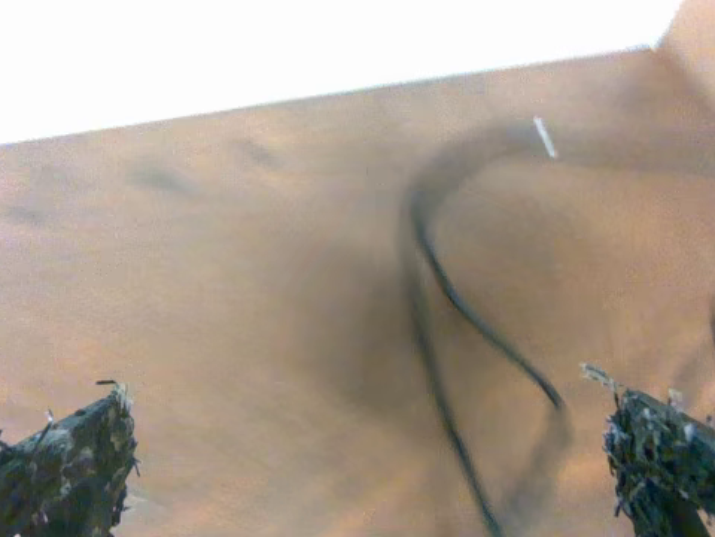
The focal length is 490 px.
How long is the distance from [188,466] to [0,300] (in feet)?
0.588

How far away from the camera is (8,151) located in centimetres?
39.3

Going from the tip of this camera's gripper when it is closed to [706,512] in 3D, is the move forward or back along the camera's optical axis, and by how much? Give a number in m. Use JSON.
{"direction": "back", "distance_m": 0.033}

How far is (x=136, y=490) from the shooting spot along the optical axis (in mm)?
256

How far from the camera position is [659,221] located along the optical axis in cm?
34.7

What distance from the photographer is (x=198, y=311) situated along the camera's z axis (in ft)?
1.029

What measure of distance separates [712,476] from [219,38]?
0.391m

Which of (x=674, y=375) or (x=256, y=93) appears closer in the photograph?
(x=674, y=375)

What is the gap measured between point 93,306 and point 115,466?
25.8 cm

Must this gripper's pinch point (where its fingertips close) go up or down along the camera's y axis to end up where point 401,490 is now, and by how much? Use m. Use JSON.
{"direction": "down", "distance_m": 0.082}

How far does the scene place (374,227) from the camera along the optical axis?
347 millimetres

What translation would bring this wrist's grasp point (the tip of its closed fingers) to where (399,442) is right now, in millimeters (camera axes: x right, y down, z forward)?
(23, 62, 173)

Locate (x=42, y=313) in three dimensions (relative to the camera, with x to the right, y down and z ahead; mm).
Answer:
(-206, 30, 314)

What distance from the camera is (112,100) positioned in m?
0.385

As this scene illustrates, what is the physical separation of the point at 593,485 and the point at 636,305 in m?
0.121

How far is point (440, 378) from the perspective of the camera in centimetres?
28.7

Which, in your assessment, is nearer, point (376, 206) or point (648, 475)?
point (648, 475)

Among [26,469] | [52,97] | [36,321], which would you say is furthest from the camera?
[52,97]

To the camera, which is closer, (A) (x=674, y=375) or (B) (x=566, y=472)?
(B) (x=566, y=472)

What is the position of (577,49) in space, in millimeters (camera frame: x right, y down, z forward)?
(206, -204, 447)

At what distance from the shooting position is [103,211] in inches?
14.15

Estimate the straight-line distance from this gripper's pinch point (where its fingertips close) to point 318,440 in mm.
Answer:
186

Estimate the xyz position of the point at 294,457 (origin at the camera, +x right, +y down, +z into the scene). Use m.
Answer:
(-0.034, 0.103, 0.264)

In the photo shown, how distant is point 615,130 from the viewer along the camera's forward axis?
0.397 meters

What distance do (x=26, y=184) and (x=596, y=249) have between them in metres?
0.429

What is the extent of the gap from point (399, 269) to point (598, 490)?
0.170 m

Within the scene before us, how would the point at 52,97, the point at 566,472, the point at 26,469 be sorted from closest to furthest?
the point at 26,469
the point at 566,472
the point at 52,97
